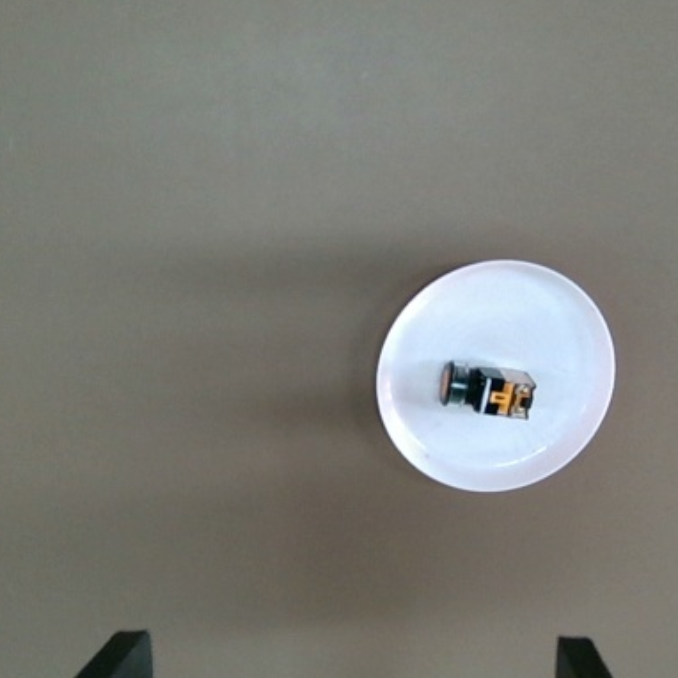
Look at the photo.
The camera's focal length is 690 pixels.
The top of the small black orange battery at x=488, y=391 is 3.7cm above the tabletop.
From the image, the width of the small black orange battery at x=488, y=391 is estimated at 3.5cm.
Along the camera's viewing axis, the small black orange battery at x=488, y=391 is 51.2cm out.
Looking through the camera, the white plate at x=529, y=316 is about 52.5cm away.
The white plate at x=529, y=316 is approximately 18.5cm in width.
